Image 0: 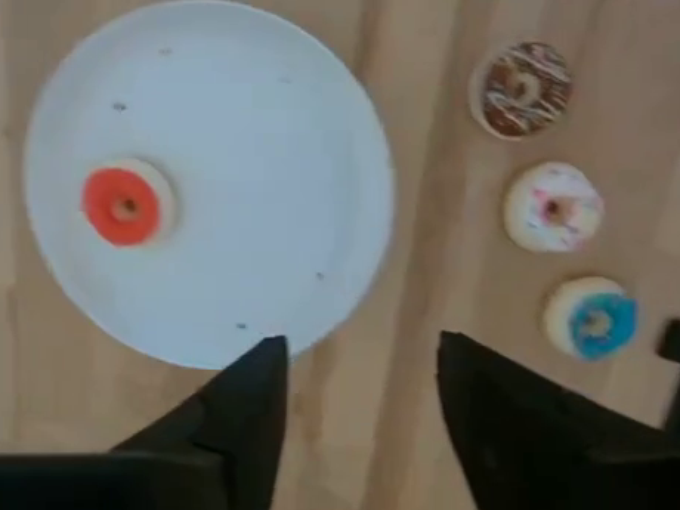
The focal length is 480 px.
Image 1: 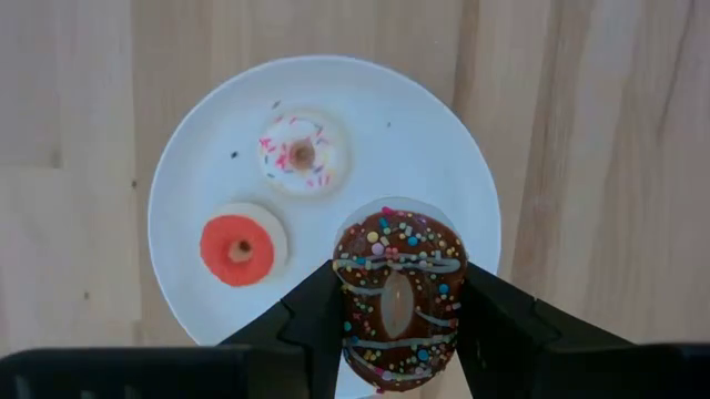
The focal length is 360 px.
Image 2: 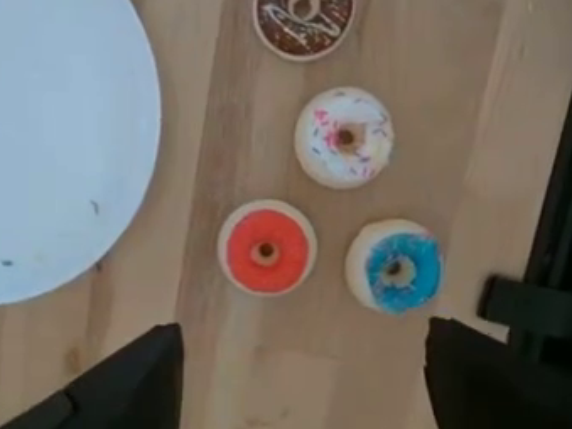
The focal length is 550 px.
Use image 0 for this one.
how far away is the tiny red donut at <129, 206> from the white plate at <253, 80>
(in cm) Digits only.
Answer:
9.5
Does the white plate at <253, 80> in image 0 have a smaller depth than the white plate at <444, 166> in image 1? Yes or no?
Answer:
no
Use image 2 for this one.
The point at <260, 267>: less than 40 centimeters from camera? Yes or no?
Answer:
yes
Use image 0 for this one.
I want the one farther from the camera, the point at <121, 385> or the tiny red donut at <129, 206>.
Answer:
point at <121, 385>
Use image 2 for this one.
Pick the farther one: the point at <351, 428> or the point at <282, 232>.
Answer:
point at <351, 428>
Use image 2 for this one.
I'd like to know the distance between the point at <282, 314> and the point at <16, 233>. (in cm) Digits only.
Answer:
15.0
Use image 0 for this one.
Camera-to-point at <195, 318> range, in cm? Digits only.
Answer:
27.8
